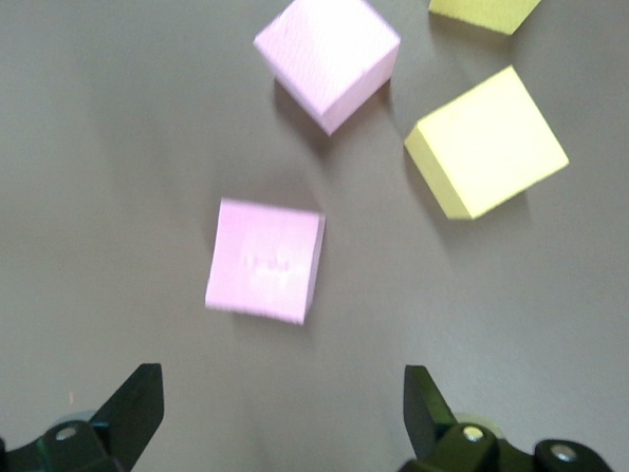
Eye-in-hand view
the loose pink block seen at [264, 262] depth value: 24.0 cm
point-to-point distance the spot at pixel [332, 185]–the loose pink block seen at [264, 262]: 8.6 cm
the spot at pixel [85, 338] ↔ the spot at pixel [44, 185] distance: 12.3 cm
